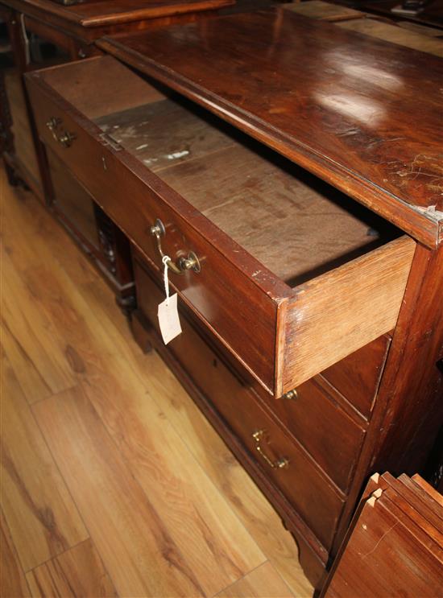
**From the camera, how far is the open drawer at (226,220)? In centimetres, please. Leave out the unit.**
111.9

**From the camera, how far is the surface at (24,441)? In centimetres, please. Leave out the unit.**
152.5

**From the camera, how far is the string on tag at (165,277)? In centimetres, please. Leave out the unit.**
103.0

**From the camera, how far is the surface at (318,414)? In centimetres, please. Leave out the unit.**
110.2

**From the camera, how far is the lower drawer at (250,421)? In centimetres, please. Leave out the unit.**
130.6

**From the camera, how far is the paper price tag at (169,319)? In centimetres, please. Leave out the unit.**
106.6

